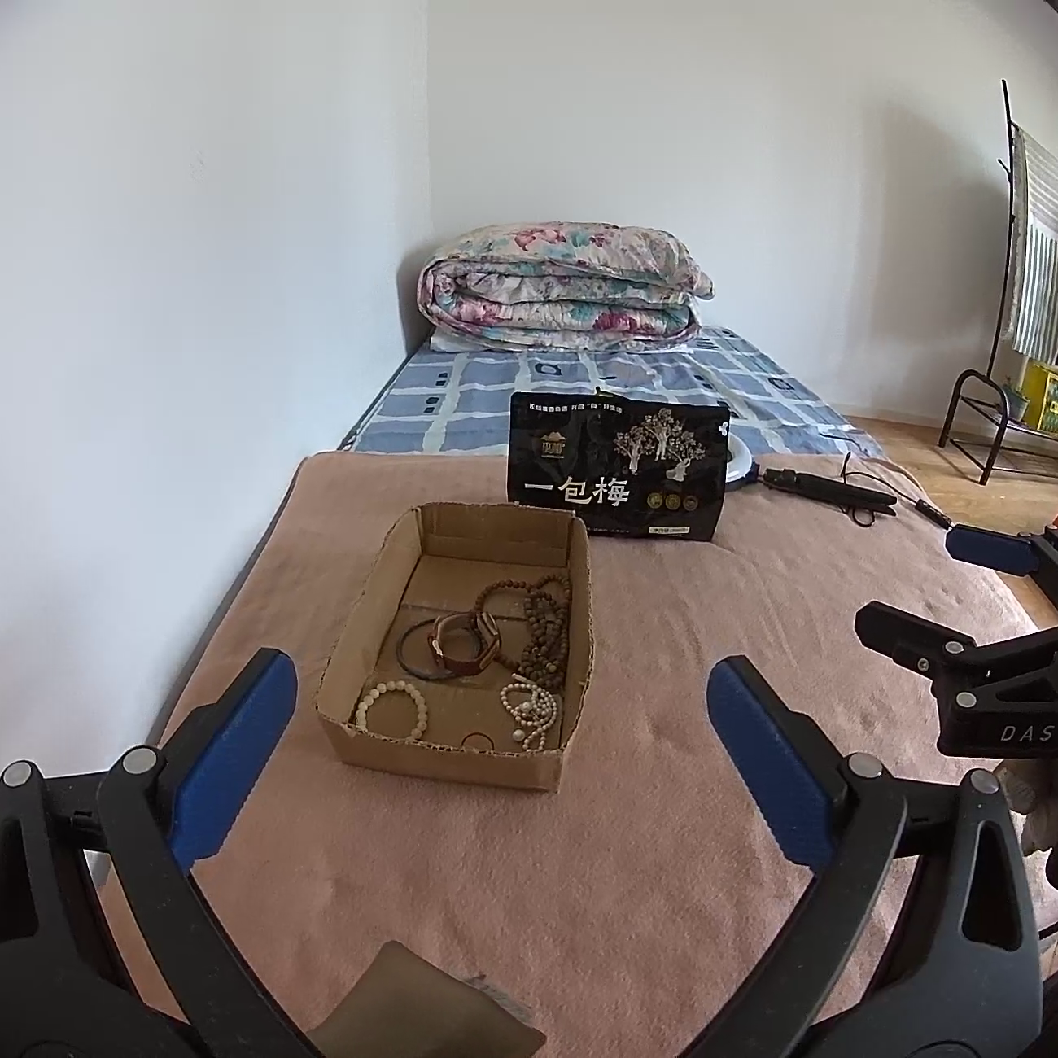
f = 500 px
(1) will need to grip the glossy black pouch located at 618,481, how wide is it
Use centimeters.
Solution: About 14.8 cm, judging by the image.
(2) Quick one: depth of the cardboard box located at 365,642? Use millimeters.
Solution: Close to 380 mm.
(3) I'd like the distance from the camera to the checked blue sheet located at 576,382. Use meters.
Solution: Somewhere near 1.002 m.
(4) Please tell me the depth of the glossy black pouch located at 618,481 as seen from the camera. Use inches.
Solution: It's 20.5 in away.
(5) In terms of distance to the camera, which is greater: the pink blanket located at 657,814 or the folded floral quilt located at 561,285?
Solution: The folded floral quilt lies farther out.
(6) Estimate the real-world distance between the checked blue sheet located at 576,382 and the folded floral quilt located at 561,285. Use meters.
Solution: 0.316 m or so.
